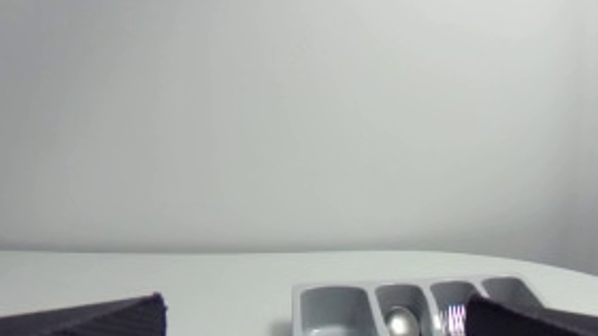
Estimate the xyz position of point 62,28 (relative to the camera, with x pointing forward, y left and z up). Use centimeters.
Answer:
(70.7, 38.9, 23.0)

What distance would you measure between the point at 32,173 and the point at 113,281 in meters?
0.265

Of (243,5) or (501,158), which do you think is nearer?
(243,5)

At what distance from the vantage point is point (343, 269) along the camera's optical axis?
2.369ft

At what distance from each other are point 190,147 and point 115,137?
0.128m

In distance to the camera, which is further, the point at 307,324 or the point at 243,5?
the point at 243,5

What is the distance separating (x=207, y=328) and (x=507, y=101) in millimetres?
588

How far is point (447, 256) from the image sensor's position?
2.453 ft

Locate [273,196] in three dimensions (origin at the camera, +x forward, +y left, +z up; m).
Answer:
(0.782, 0.041, -0.046)

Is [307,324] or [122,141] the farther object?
[122,141]

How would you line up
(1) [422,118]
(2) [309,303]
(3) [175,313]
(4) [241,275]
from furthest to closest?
(1) [422,118]
(4) [241,275]
(3) [175,313]
(2) [309,303]

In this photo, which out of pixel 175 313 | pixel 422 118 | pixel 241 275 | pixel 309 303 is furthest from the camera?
pixel 422 118

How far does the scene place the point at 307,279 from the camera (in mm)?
691

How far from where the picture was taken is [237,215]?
788 millimetres

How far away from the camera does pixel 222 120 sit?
2.462 feet

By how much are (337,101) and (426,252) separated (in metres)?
0.288

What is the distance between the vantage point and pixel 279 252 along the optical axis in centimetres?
80.7

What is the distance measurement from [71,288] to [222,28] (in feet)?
1.491

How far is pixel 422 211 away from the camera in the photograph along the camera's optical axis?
31.30 inches

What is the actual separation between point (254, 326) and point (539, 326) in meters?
0.532

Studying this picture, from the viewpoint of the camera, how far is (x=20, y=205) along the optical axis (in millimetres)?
775

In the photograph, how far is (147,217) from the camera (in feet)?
2.577

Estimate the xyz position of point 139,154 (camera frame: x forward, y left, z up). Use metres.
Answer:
(0.759, 0.260, 0.024)
